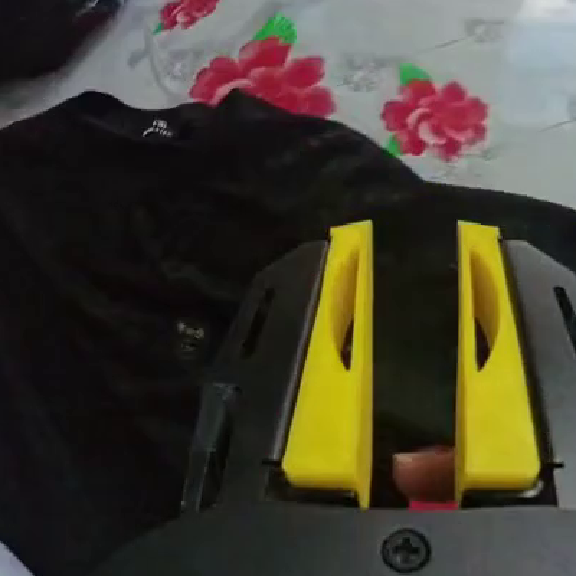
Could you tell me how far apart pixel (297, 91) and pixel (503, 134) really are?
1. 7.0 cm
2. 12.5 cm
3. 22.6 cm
3
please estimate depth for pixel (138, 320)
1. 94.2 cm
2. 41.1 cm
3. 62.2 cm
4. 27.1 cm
2
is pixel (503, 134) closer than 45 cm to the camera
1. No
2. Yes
2
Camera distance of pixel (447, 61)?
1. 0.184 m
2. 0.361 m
2
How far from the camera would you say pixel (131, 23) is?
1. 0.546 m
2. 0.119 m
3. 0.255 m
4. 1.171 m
1
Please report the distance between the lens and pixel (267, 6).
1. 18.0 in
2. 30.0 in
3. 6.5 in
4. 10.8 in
1
